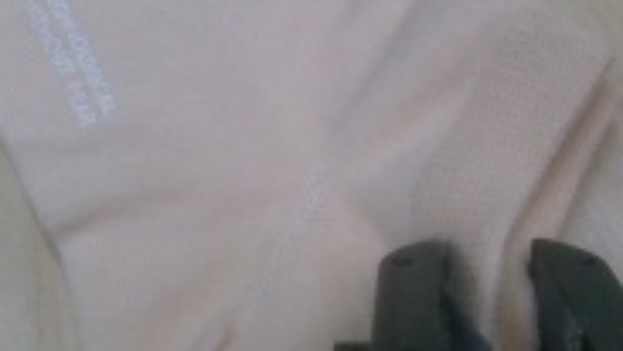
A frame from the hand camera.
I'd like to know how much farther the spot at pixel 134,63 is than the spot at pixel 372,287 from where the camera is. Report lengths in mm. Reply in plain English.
Seen from the camera, the spot at pixel 134,63 lies further off than the spot at pixel 372,287 by about 47 mm.
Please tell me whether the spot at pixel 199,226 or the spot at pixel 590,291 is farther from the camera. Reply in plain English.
Ranking the spot at pixel 199,226 and the spot at pixel 590,291 by depth, the farther comes out as the spot at pixel 199,226.
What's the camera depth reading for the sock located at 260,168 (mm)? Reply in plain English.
The range from the camera to the sock located at 260,168 is 119 mm.
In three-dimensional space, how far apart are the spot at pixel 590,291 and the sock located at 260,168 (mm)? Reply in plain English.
Going straight from the spot at pixel 590,291 to the sock located at 260,168 covers 57 mm.
